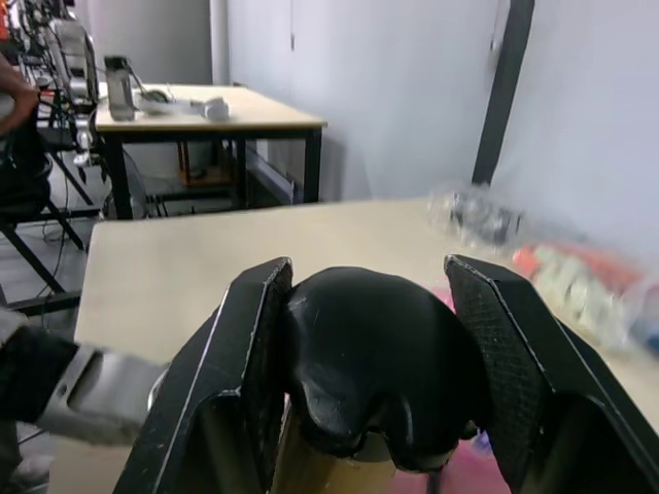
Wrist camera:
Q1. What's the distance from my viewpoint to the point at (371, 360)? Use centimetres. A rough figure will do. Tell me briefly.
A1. About 7 cm.

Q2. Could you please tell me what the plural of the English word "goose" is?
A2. Geese

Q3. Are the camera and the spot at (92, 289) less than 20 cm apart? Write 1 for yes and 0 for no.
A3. 0

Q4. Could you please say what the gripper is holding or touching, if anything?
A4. A shiny black rounded object

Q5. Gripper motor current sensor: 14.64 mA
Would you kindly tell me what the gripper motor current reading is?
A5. 14.64 mA

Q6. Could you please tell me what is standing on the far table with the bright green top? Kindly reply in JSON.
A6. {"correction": "The far table's top is not bright green; it is a pale wood or beige colour.", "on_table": ["a clear bottle-like container with a dark lid", "some small grey and dark items"]}

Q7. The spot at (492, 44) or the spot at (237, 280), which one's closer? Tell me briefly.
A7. Should be the spot at (237, 280).

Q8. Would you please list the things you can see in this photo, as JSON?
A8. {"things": ["black gripper fingers", "shiny black rounded object", "pale tabletop", "second table with dark legs", "bottle-like container with a dark lid", "clear plastic bags with items inside", "metallic grey and black robot part", "white wall with a dark strip", "pink item partly hidden behind the gripper"]}

